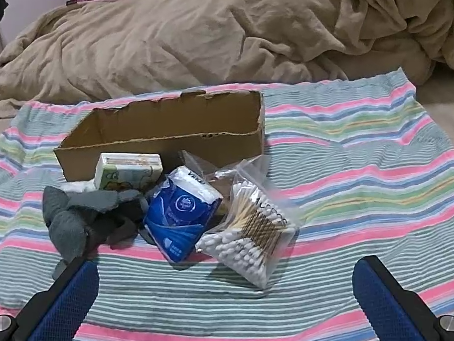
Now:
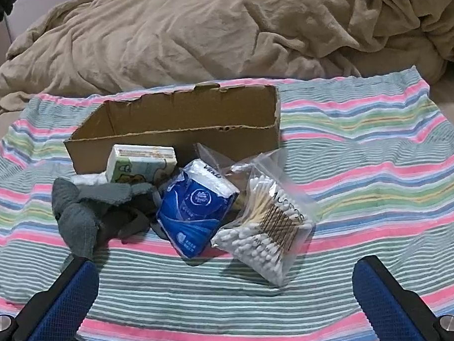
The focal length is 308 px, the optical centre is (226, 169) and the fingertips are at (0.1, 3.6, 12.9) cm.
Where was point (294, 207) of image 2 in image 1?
[277, 212]
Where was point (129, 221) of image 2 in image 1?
[117, 228]
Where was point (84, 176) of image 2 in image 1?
[74, 184]
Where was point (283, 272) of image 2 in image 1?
[266, 276]
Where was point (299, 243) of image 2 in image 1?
[282, 247]
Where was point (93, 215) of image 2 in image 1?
[82, 222]
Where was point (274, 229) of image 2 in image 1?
[257, 233]
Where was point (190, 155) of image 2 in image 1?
[175, 162]
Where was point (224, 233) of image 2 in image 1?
[207, 238]
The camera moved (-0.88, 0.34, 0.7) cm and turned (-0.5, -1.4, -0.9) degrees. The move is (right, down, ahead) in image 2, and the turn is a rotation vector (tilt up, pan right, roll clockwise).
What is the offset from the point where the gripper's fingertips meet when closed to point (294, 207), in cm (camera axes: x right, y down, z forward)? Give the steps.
Match in image 1: (277, 212)
Lens distortion: too large to triangulate
Estimated depth ≈ 26.8 cm
Right of the camera ≈ 6.1 cm
Down from the camera ≈ 3.4 cm
From the fingertips = (right, down, depth) - fingertips = (6.1, 3.4, 26.8) - (0.1, 3.6, 12.9) = (6.0, -0.2, 13.9) cm
Would closing now pinch that exact spot? no
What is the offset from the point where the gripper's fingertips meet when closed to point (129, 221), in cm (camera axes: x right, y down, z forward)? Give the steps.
Match in image 1: (117, 228)
Lens distortion: small
With the camera's turn undone = (117, 228) rotated by (0.5, 1.4, 0.9) degrees = (125, 223)
Shift in x = 125 - 129 = -4 px, too small to triangulate
Estimated depth ≈ 28.7 cm
Right of the camera ≈ -9.4 cm
Down from the camera ≈ 5.2 cm
From the fingertips = (right, down, depth) - fingertips = (-9.4, 5.2, 28.7) - (0.1, 3.6, 12.9) = (-9.5, 1.6, 15.8) cm
Would closing now pinch that exact spot? no
